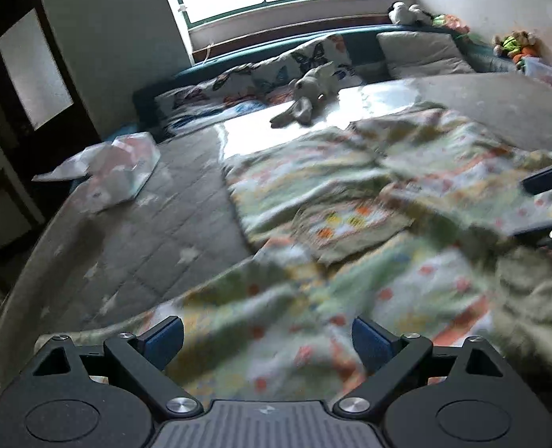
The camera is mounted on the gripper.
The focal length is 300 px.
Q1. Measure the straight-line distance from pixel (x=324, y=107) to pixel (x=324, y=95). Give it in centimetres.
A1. ~6.0 cm.

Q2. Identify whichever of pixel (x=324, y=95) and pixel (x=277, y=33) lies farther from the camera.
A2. Pixel (x=277, y=33).

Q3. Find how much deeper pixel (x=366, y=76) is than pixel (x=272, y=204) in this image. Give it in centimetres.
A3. ~135.2 cm.

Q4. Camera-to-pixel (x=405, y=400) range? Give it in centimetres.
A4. ~5.5 cm.

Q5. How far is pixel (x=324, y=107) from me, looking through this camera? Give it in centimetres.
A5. ~48.0 cm.

